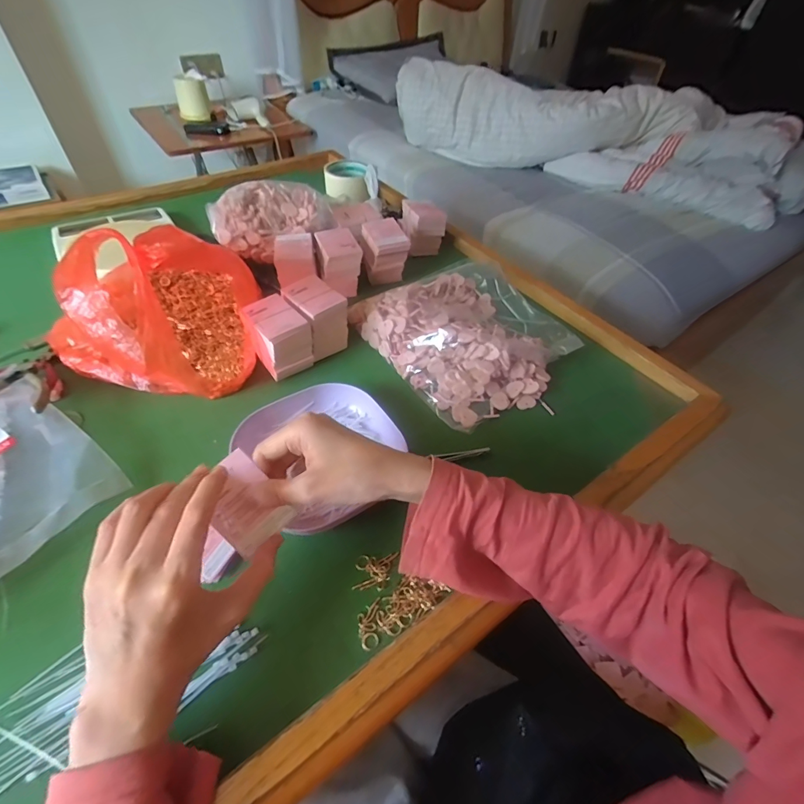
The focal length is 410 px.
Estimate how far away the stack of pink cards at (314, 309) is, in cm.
49.6
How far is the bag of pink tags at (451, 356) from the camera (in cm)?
50.8
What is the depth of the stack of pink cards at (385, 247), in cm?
59.6
